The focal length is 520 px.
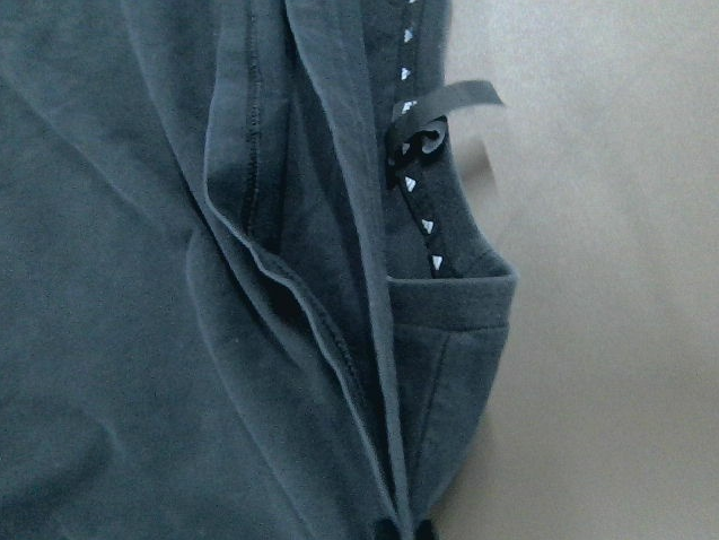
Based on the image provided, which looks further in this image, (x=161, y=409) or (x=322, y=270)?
(x=161, y=409)

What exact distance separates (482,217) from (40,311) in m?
0.21

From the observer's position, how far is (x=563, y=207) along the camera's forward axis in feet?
0.72

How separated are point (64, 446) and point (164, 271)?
0.09 m

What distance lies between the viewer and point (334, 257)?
0.21 meters

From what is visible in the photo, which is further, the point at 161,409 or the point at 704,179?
the point at 161,409

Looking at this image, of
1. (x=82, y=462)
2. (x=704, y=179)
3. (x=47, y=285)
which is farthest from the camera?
(x=47, y=285)

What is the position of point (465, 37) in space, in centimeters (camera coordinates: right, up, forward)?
(4.8, 10.6, 23.7)

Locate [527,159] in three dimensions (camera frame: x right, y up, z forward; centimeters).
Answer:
(7.2, 4.7, 22.5)

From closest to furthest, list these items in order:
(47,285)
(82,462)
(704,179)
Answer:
1. (704,179)
2. (82,462)
3. (47,285)

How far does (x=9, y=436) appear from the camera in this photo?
0.24 metres

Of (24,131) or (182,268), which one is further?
(24,131)

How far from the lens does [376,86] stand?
0.23 m

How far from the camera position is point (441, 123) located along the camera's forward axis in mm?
225

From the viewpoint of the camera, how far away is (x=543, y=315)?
0.22 metres

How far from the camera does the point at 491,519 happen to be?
0.21m

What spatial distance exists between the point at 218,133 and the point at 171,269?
68 mm

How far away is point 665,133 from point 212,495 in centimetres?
24.6

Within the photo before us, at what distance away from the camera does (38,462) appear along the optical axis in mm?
234

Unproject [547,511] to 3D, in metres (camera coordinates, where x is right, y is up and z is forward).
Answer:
(0.075, -0.096, 0.208)

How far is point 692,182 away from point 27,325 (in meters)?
0.30

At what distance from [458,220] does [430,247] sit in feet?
0.05

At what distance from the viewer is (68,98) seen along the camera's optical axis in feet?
0.89
